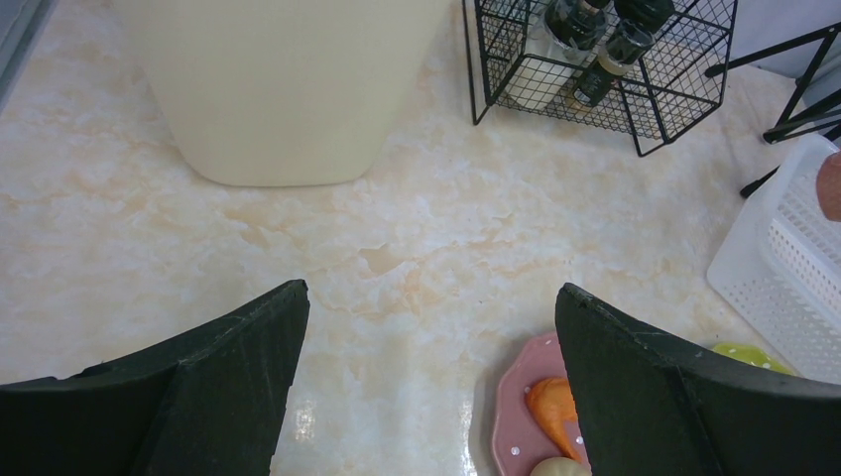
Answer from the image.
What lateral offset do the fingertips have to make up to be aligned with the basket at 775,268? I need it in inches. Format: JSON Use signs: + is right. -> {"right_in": 13.8}
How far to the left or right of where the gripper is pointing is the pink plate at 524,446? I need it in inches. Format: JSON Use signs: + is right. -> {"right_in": 3.3}
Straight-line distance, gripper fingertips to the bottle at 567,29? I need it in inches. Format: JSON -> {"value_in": 14.4}
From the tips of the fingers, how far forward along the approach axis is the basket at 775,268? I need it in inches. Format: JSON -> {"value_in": 6.8}
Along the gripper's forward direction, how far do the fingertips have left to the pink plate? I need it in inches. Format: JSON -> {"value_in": 0.7}
